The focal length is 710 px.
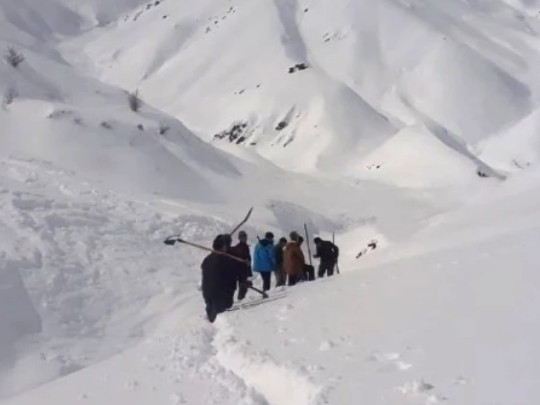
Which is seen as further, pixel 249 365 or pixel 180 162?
pixel 180 162

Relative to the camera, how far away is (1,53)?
3571cm

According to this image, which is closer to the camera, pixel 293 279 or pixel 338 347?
pixel 338 347

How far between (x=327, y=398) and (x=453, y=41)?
75856 millimetres

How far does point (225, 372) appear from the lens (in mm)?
7229

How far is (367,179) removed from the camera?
4330 cm

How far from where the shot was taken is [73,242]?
584 inches

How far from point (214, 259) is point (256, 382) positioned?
170 inches

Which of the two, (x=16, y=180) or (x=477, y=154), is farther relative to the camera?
(x=477, y=154)

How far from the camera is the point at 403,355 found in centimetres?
602

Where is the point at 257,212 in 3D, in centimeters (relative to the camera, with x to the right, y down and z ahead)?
(-41, 33, 2395)

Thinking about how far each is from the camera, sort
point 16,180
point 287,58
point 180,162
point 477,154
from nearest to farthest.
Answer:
point 16,180
point 180,162
point 477,154
point 287,58

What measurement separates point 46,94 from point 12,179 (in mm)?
15515

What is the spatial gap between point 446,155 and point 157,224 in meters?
31.3

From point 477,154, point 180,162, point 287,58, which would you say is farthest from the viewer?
point 287,58

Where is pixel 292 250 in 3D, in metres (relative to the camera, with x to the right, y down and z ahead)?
(0.42, 0.90, 13.23)

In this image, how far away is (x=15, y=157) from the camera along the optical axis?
21.1 meters

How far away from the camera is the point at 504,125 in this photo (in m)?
63.8

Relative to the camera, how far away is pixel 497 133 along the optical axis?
62176mm

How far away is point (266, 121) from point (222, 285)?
2138 inches

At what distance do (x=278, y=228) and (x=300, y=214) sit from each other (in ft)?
9.42

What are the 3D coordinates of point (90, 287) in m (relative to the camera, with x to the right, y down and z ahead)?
(-3.33, 1.58, 13.49)

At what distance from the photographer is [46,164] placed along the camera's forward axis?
21390mm
